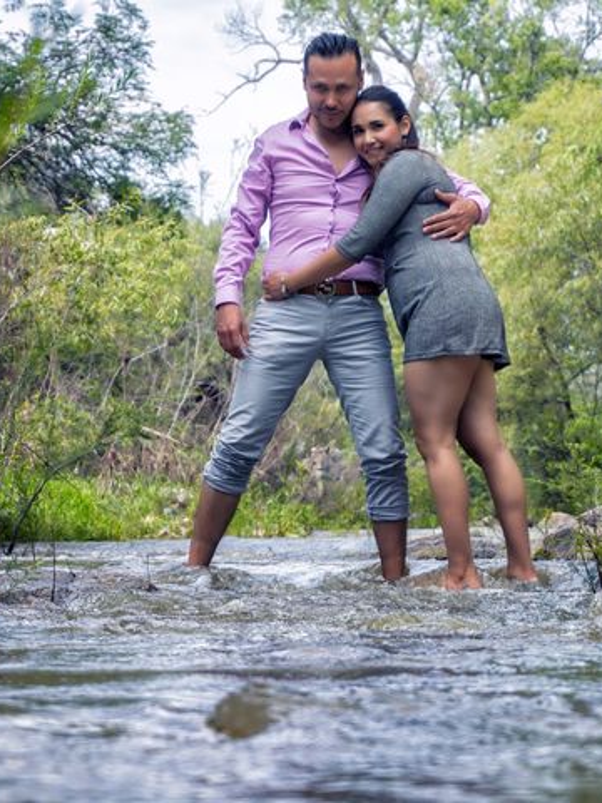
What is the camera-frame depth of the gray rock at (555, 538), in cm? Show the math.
Opposite edges: (530, 531), (579, 531)
Physical size across the line of sight: about 29.2 cm
Size in pixels = 579 - 530 = 49 px
Focal length: about 1570 px
Distance from the camera = focal length * physical size / size in pixels = 1570 * 29.2 / 49 = 935.6 cm
